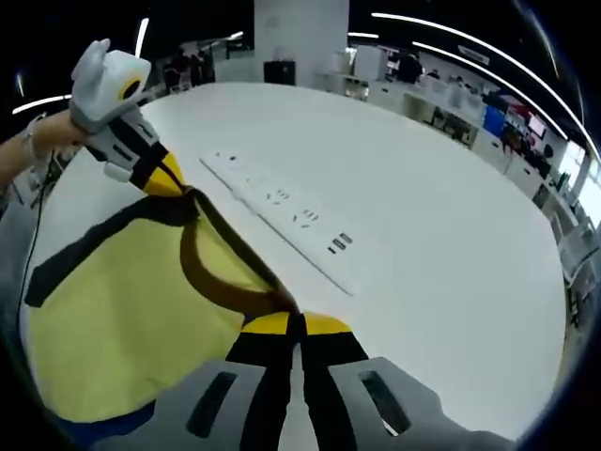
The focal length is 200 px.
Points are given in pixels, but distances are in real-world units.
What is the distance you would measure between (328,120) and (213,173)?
291 millimetres

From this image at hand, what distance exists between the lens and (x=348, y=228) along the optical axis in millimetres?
184

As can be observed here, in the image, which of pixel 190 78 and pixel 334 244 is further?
pixel 190 78

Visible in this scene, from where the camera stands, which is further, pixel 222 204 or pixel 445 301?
pixel 222 204

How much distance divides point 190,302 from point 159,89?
5726 millimetres

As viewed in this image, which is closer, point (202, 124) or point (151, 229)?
point (151, 229)

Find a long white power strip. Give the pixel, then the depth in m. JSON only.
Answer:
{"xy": [291, 221], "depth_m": 0.190}

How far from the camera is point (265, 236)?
177 mm

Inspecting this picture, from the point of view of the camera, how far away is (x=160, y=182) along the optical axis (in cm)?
16.9

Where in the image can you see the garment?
(122, 310)

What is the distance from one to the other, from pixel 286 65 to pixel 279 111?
2215mm

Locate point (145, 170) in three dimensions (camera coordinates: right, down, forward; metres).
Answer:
(-0.155, -0.057, 0.154)

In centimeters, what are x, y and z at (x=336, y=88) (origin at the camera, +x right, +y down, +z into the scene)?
(53.6, -185.3, 218.7)

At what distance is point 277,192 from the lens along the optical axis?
220mm

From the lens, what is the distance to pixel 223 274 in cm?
14.8

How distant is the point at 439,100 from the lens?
1.179 m

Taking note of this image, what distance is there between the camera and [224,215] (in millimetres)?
195

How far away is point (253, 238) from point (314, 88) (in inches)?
107.90

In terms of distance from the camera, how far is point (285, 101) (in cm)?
54.0
